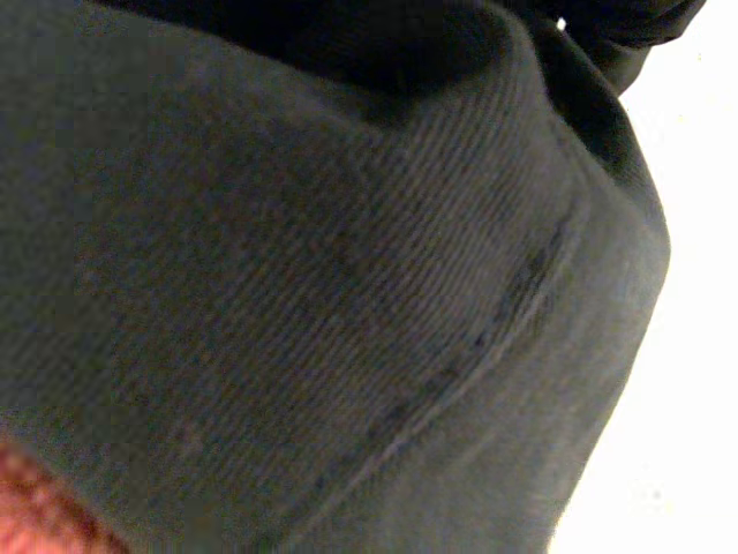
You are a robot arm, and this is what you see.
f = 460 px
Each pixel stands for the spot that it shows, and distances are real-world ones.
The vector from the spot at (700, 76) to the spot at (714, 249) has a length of 19 cm.
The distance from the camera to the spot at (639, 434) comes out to 47 cm.
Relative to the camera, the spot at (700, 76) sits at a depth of 49 cm.
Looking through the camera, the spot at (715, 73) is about 49 cm away.
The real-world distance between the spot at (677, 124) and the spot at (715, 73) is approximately 7 cm.
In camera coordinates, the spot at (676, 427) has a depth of 47 cm.
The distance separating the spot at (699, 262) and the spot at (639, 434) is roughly 19 cm.
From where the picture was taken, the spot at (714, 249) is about 48 cm away.
